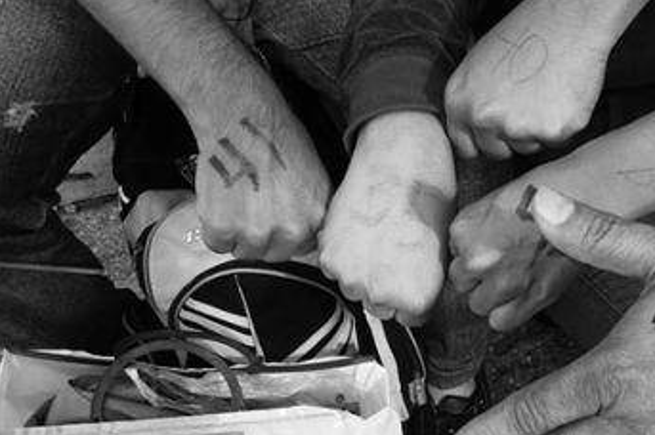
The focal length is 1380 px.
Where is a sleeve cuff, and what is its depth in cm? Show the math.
Pixel: (394, 88)
Opposite edges: (346, 111), (449, 67)
Size in pixels = √((449 - 346)² + (111 - 67)²) = 112 px
True size ≈ 7.4 cm
Distance = focal length × true size / size in pixels = 1380 × 7.4 / 112 = 91.2 cm
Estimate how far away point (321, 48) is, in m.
0.989
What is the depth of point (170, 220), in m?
0.951
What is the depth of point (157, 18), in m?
0.909
